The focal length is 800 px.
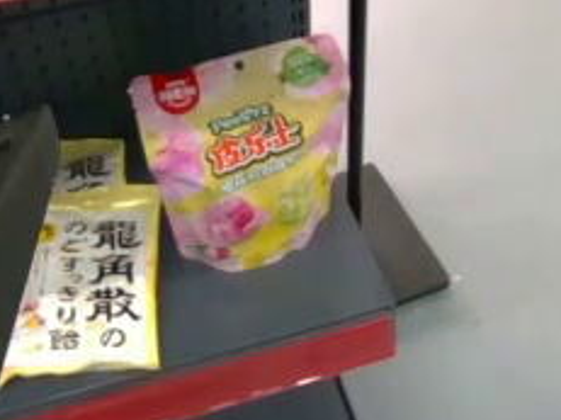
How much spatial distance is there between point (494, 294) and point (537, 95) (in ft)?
1.850

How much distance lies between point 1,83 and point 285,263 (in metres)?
0.334

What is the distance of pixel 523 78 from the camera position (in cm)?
179.4

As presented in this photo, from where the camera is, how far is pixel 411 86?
1.786m

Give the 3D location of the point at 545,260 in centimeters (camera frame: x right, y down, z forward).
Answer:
(48.5, 9.3, 146.4)

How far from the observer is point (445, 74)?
1.809 m

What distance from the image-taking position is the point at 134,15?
0.791m

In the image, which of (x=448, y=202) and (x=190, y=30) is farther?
(x=448, y=202)

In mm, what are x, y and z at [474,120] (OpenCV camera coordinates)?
(419, -194, 1713)

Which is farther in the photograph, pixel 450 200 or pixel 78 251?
pixel 450 200

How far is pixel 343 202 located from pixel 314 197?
7.7 cm

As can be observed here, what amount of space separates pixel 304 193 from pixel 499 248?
0.852 meters

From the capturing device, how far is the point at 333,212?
2.659 ft

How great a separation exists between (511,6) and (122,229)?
59.15 inches

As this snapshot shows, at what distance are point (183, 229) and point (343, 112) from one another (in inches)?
6.99

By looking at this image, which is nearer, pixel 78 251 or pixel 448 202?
pixel 78 251

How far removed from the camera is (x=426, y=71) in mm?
1816

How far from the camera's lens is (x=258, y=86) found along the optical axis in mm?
638

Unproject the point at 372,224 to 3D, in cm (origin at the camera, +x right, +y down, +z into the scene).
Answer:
(16.6, 2.6, 144.7)

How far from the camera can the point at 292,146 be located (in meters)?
0.683

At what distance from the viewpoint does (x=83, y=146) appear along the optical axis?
836mm
